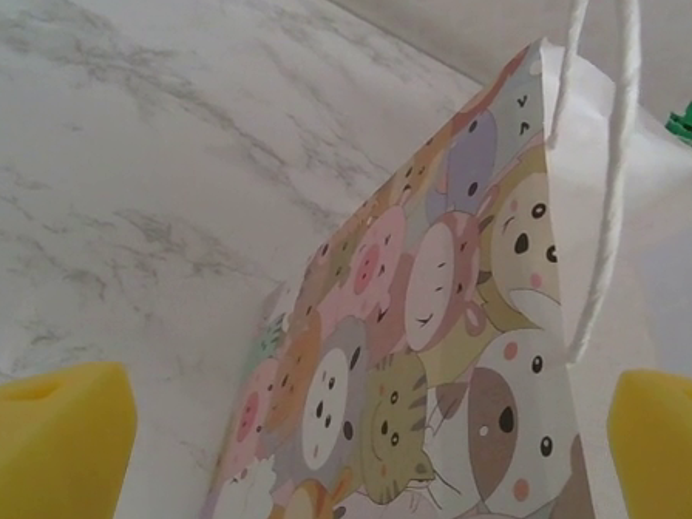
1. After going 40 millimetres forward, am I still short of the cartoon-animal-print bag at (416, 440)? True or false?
true
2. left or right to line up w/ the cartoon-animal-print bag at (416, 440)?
right
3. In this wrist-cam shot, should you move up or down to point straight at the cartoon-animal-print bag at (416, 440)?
down
